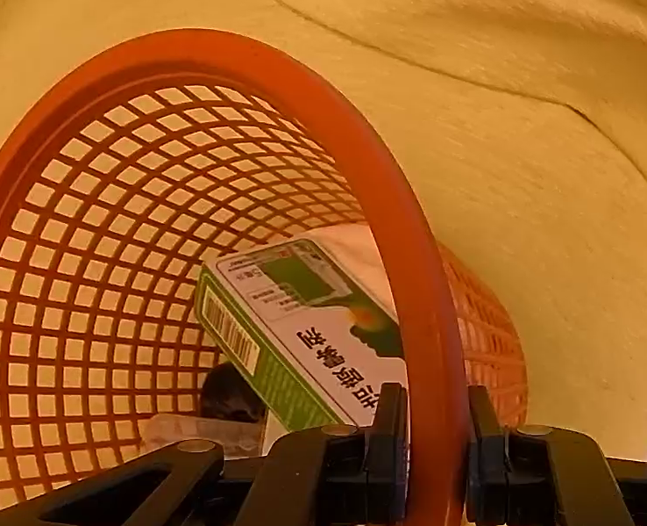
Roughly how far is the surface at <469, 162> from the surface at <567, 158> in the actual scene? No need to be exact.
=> 6 cm
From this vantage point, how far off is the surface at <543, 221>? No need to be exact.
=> 35 cm
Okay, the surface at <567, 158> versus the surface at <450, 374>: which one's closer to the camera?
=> the surface at <450, 374>
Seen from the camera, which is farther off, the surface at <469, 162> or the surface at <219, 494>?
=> the surface at <469, 162>
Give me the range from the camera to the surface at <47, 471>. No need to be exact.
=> 20 cm
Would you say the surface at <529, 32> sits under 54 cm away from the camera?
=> yes
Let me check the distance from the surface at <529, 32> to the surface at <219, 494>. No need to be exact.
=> 30 cm
